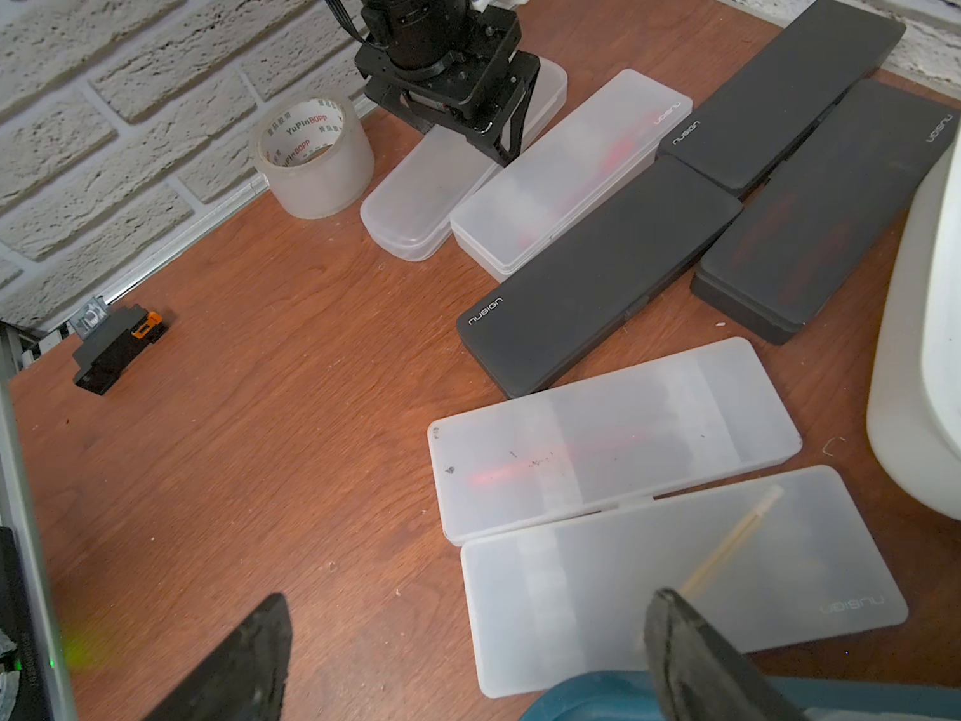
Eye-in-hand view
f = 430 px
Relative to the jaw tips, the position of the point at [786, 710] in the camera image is lower.
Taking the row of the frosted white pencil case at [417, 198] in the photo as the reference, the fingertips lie below it.
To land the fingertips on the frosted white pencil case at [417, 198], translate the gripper 4.7 cm left, 5.2 cm up and 30.6 cm forward.
